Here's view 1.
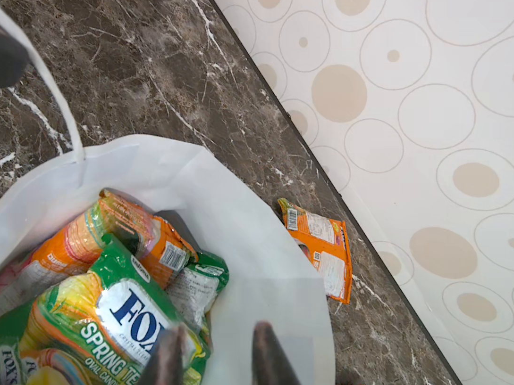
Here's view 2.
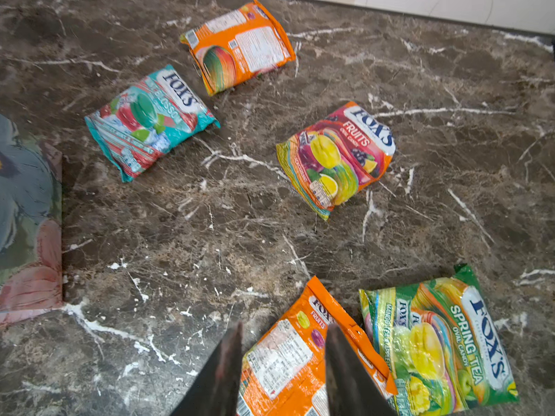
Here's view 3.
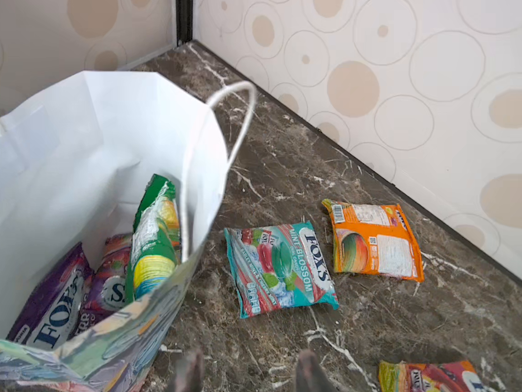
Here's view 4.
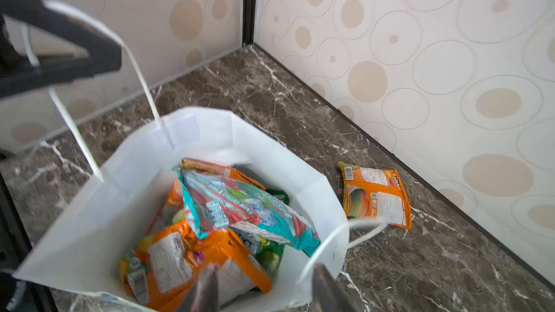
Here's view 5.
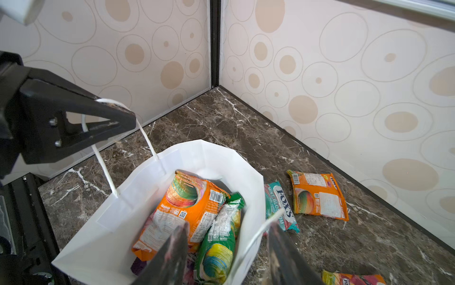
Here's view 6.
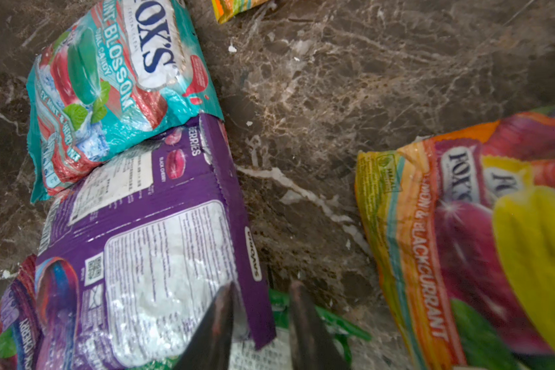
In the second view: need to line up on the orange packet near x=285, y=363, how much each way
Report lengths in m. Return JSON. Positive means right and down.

{"right_m": 0.005, "down_m": 0.160}

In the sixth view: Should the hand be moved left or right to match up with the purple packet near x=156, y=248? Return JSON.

{"estimate": "left"}

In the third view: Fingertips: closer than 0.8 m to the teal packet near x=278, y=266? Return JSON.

{"estimate": true}

